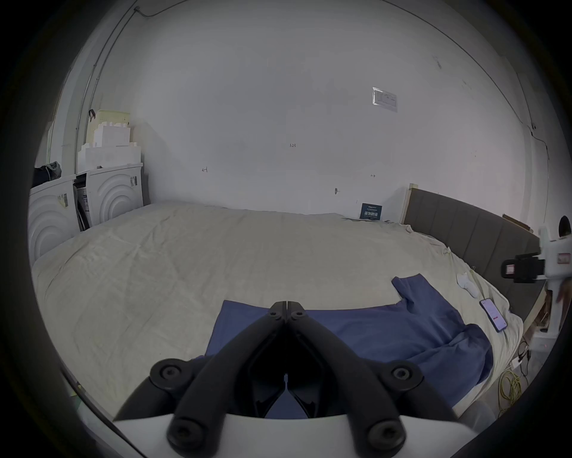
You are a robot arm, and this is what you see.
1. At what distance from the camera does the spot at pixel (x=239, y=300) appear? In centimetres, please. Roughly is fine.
Around 36 cm.
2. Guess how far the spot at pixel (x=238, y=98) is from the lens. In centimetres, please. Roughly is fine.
Around 94 cm.
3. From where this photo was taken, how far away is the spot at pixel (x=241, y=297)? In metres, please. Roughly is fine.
Around 0.37 m.
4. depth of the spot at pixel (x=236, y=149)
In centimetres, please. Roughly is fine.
Around 108 cm.
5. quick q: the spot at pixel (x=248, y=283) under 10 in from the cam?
No.
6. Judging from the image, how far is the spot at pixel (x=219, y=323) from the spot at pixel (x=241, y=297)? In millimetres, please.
Around 91 mm.
